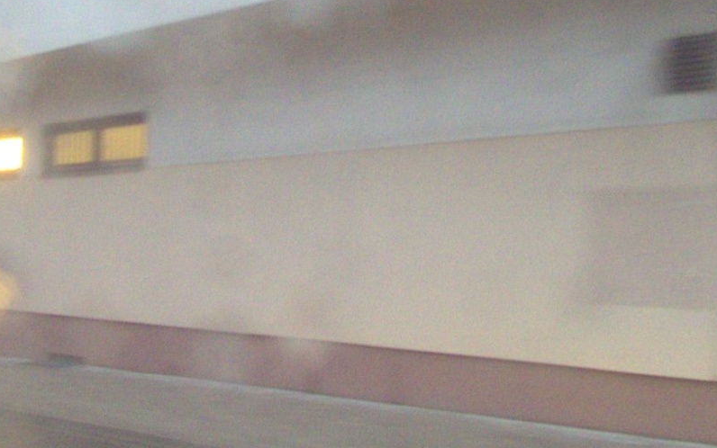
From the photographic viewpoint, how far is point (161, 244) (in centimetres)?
1043

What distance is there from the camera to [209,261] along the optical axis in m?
9.95

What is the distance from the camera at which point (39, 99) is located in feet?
39.5

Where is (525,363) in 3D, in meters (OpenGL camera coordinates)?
(1.40, -1.15, -7.72)

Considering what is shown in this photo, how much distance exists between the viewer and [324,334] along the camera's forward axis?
352 inches

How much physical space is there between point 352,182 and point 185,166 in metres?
2.44

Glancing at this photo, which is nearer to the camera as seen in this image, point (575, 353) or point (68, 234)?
point (575, 353)

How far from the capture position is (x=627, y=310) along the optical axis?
7220 millimetres

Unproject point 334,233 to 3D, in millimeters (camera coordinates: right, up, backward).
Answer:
(-252, -92, -8897)

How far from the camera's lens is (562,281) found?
24.7ft

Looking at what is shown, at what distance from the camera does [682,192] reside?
275 inches

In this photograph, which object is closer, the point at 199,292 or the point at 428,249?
the point at 428,249

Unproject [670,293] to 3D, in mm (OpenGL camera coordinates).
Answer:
(2346, -519, -7027)

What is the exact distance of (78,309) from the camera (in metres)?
11.3

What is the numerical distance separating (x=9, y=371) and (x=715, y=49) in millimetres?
8889

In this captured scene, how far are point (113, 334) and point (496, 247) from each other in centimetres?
532

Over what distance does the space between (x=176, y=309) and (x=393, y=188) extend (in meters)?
3.23

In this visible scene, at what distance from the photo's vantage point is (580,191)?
746cm

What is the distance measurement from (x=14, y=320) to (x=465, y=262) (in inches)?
282

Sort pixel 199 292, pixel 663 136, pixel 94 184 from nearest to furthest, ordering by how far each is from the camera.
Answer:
pixel 663 136 → pixel 199 292 → pixel 94 184

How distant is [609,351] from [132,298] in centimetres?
583

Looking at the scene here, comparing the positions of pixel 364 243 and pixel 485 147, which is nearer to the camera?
pixel 485 147

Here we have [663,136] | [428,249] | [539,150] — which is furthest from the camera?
[428,249]
